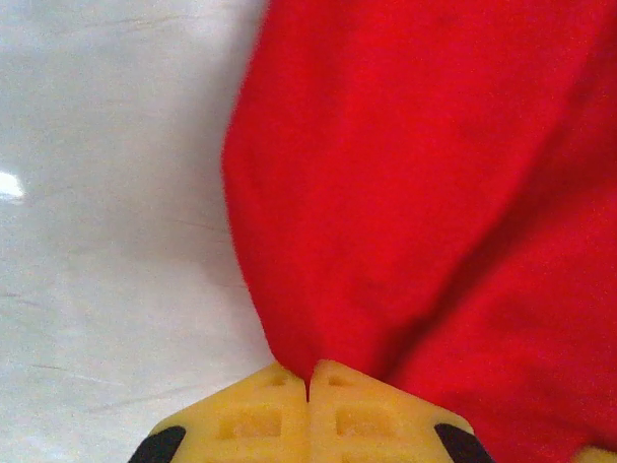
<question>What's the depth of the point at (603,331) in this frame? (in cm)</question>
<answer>13.9cm</answer>
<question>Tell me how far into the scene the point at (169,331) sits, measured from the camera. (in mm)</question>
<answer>116mm</answer>
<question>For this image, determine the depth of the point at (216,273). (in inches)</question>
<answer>4.5in</answer>
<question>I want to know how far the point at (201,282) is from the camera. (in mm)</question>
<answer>113mm</answer>
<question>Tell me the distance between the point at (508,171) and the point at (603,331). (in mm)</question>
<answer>71mm</answer>
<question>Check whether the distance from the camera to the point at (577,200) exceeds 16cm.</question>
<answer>Nope</answer>
